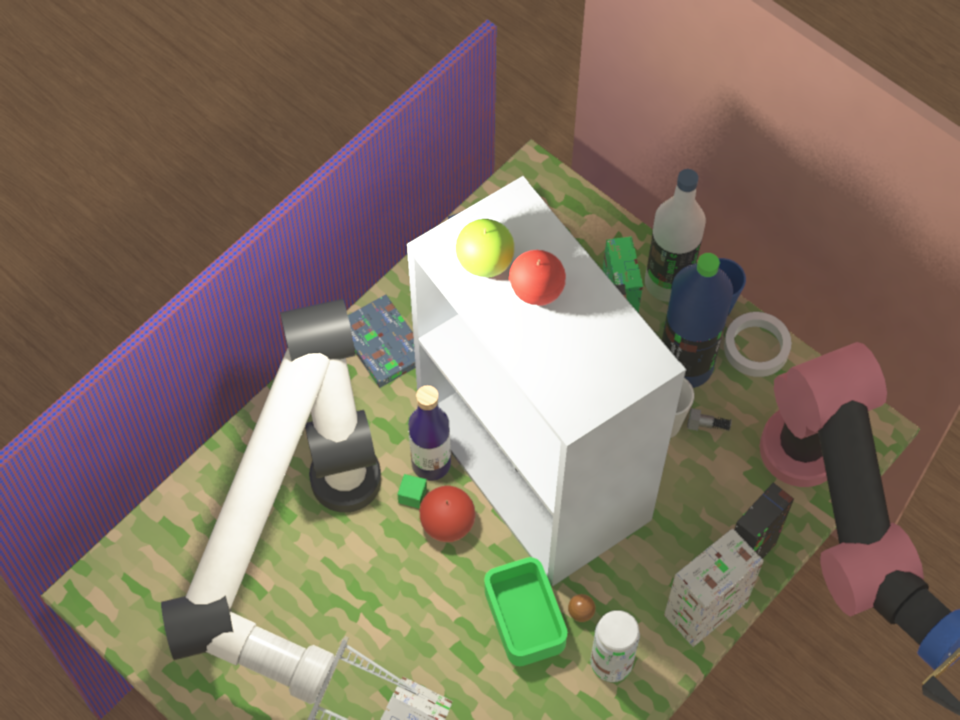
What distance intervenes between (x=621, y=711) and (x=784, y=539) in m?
0.363

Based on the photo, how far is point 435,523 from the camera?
8.561 feet

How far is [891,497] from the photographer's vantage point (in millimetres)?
3275

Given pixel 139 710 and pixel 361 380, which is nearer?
pixel 361 380

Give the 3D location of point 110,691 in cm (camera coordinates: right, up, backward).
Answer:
(-68.6, -61.6, -333.8)

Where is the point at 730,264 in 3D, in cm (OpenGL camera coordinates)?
(38.9, 14.8, -279.0)

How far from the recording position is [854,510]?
2.425 m

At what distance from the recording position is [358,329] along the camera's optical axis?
2.805 m

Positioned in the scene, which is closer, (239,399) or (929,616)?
(929,616)

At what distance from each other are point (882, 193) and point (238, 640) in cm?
112.8

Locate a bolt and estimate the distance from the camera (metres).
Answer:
(706, 421), 2.731 metres

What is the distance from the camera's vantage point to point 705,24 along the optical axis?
2.657 metres

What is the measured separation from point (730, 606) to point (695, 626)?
0.216 ft

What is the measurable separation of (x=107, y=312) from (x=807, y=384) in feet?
5.983

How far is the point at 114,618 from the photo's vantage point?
102.77 inches

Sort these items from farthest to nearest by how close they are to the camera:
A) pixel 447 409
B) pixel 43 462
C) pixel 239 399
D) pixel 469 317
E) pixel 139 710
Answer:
1. pixel 139 710
2. pixel 239 399
3. pixel 447 409
4. pixel 43 462
5. pixel 469 317

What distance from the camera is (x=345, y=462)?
2.562 metres

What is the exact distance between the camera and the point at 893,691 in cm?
341.7
